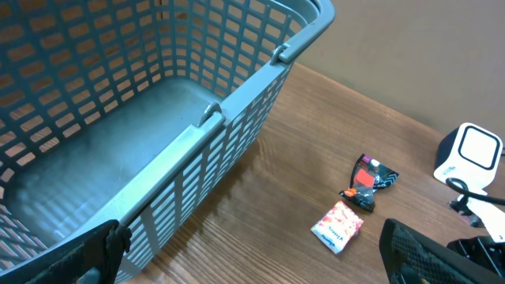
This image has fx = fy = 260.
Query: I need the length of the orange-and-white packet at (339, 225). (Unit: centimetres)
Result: 7.2 centimeters.
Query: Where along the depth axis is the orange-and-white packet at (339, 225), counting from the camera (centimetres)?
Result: 40.9 centimeters.
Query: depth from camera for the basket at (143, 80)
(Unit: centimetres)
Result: 48.3 centimeters.
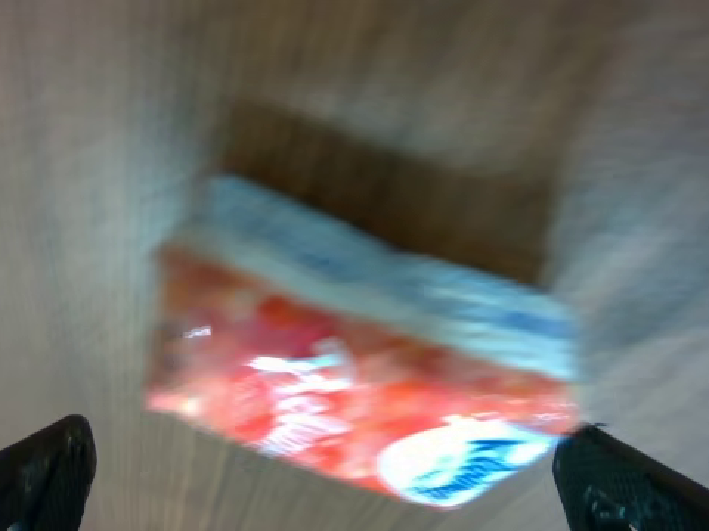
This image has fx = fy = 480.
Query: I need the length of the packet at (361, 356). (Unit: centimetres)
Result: 6.8 centimeters.
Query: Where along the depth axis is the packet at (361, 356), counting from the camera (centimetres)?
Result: 7.2 centimeters.
